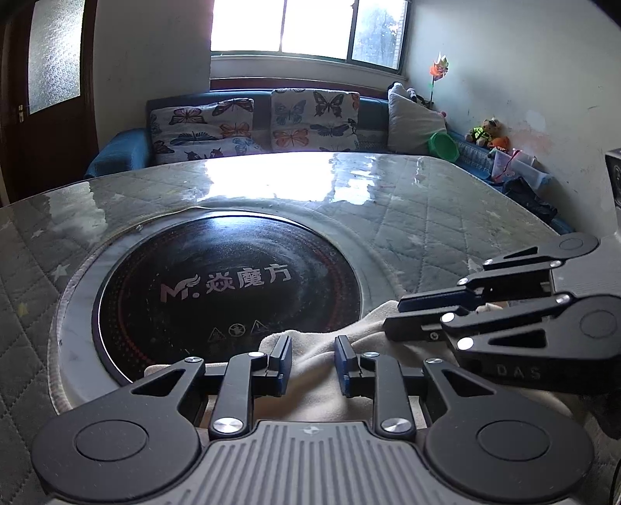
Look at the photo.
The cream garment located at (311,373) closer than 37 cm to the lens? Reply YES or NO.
YES
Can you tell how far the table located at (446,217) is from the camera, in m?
0.381 m
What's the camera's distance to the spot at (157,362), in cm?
16.5 cm
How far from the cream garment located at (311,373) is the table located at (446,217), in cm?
32.8 cm
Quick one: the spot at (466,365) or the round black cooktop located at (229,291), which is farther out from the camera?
the round black cooktop located at (229,291)
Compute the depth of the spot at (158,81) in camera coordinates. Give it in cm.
128.4 cm
